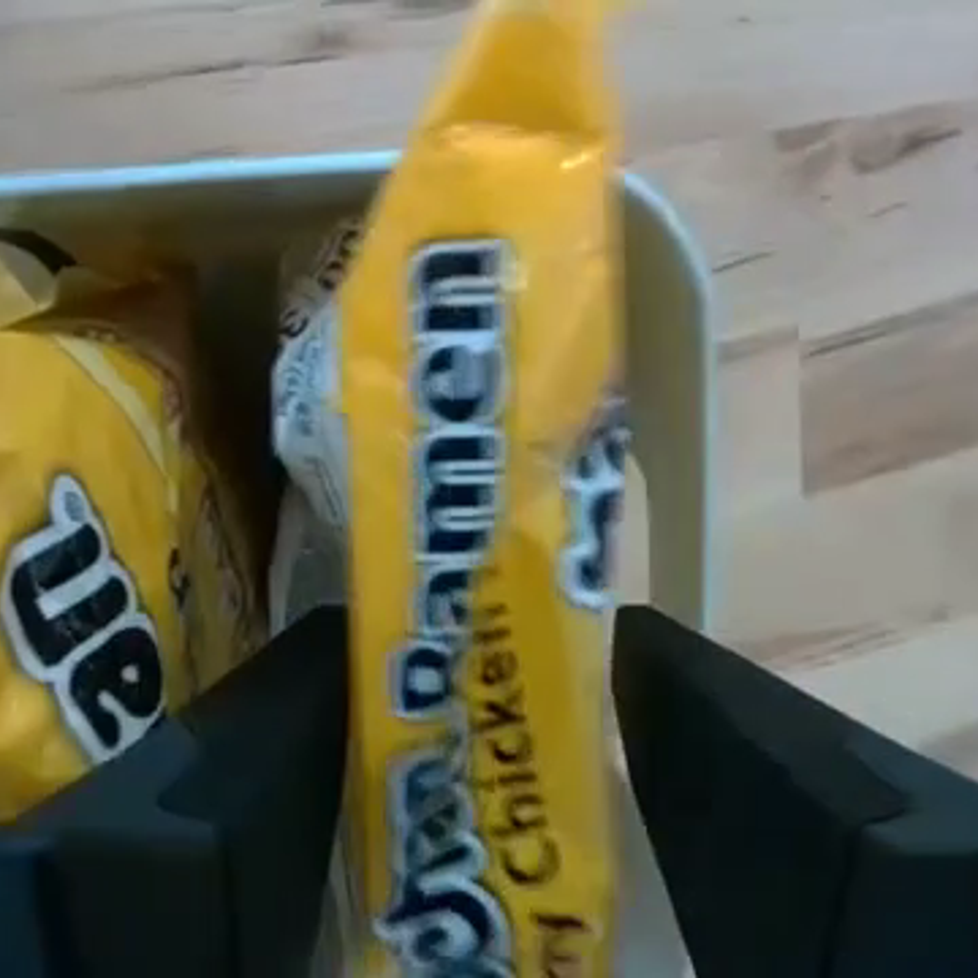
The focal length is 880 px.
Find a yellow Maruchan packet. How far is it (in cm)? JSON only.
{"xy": [484, 465], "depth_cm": 7.6}
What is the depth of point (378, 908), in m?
0.085
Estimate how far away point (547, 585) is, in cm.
7.8
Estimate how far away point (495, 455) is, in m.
0.075
